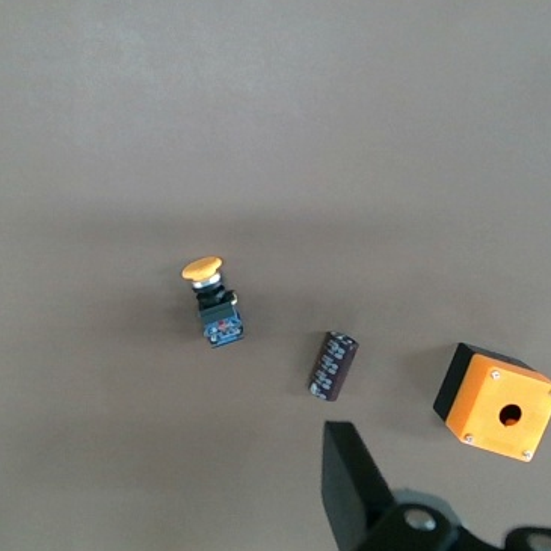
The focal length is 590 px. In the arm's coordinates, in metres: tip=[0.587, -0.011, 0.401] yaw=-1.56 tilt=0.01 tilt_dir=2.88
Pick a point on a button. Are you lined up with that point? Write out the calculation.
Button: at (215, 304)
Going straight down, the gripper lands at: (181, 232)
Error right in the image ≈ 0.031 m
Error up in the image ≈ -0.064 m
Image right, in the arm's axes = (cos(yaw), sin(yaw)) = (cos(-1.56), sin(-1.56)) = (0.011, -1.000)
Image up, in the arm's axes = (-sin(yaw), cos(yaw)) = (1.000, 0.011)
Move = error right * image right + error up * image up = 0.031 * (0.011, -1.000) + (-0.064) * (1.000, 0.011) = (-0.064, -0.032) m
Goal = tip + move = (0.587, -0.011) + (-0.064, -0.032) = (0.523, -0.043) m
Length of the move = sqrt((-0.064)^2 + (-0.032)^2) = 0.072 m
Lined up (within 0.02 m)? 0.072 >= 0.02, so no
